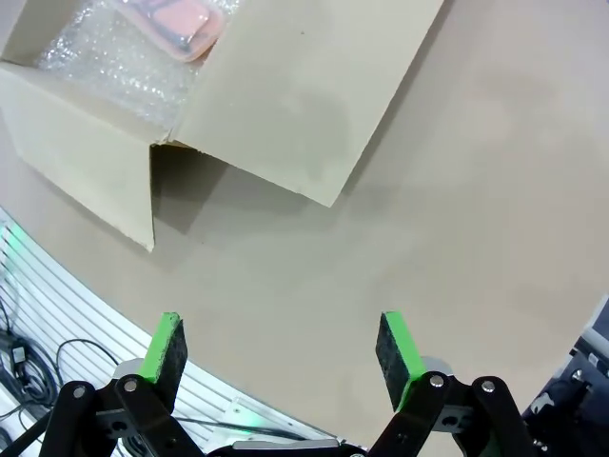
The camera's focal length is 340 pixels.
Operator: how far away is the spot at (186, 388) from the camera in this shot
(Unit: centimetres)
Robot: 51.4 cm
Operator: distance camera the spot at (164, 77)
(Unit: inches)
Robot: 11.1 in
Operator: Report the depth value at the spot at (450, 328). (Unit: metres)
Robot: 0.293 m
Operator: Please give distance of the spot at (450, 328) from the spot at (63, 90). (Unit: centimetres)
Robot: 39.7 cm
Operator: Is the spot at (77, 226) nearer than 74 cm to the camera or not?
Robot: yes
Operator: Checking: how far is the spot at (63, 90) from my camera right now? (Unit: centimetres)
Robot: 21.4 cm
